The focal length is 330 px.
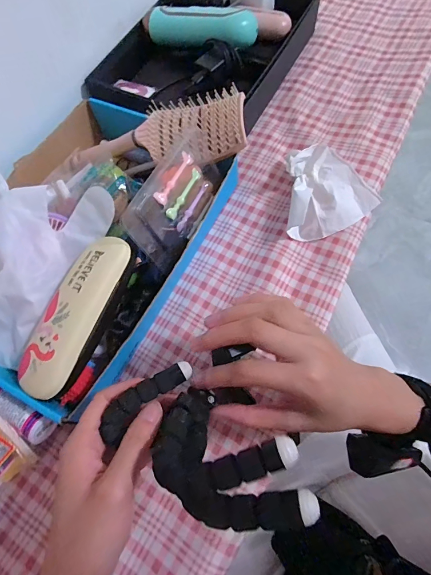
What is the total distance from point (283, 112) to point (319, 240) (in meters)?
0.213

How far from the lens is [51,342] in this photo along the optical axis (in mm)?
276

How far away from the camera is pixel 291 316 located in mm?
245

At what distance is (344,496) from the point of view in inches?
16.77

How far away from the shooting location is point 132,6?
18.11 inches

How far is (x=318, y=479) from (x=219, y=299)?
0.992 feet

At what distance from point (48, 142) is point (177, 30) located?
24.4 centimetres

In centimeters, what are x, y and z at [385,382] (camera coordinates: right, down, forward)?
(14.3, 8.0, 27.5)

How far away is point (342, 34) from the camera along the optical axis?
1.730 feet

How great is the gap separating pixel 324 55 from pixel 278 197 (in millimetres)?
283

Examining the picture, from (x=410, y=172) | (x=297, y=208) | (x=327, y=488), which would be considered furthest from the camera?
(x=410, y=172)

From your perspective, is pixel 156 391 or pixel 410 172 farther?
pixel 410 172

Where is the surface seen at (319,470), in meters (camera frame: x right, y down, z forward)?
(0.145, 0.255, 0.457)

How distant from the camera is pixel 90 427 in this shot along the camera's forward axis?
0.758 feet

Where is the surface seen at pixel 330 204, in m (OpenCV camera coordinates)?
(0.127, -0.092, 0.361)

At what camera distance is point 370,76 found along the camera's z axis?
18.85 inches

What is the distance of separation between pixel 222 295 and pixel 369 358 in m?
0.335

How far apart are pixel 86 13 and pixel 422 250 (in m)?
1.200

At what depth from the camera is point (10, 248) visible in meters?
0.309

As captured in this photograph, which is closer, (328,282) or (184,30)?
(328,282)

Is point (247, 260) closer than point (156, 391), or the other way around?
point (156, 391)

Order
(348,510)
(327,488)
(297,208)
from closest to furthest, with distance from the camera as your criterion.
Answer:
(297,208) → (348,510) → (327,488)

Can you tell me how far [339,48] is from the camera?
51.3 cm
